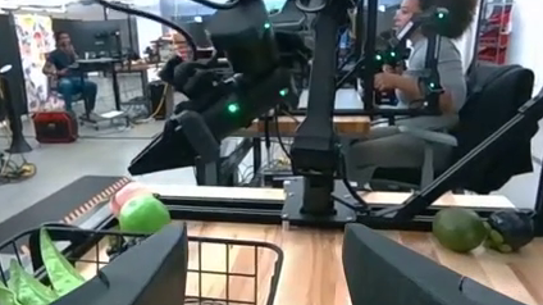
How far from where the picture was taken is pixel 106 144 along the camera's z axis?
4994mm

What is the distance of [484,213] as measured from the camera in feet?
2.520

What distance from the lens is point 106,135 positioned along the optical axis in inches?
213.65

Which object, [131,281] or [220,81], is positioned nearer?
[131,281]

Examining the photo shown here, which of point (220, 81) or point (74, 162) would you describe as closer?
point (220, 81)

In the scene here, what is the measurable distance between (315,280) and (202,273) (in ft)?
0.531

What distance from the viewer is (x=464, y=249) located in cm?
65.0

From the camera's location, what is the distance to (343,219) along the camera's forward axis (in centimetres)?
73.1

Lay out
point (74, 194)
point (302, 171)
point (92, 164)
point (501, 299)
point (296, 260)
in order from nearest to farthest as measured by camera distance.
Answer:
point (501, 299) < point (296, 260) < point (302, 171) < point (74, 194) < point (92, 164)

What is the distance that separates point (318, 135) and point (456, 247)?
274 millimetres

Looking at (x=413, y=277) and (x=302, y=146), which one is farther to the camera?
(x=302, y=146)

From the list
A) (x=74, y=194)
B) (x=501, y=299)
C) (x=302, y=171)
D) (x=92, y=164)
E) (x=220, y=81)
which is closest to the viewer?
(x=501, y=299)

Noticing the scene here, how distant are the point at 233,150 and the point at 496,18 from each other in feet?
12.383

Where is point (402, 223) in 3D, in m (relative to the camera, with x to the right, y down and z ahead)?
(0.226, 0.124, 0.738)

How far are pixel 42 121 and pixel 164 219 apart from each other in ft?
17.090

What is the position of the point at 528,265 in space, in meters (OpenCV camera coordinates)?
(0.368, 0.164, 0.620)

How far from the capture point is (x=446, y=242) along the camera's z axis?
0.662 m

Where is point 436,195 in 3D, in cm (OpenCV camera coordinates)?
(27.9, 7.4, 73.2)

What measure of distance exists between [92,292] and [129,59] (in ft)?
19.498

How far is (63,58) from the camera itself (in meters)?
5.192

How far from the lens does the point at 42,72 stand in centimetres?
516.5

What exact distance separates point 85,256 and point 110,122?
5.480 m

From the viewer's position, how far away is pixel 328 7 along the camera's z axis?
2.015 ft
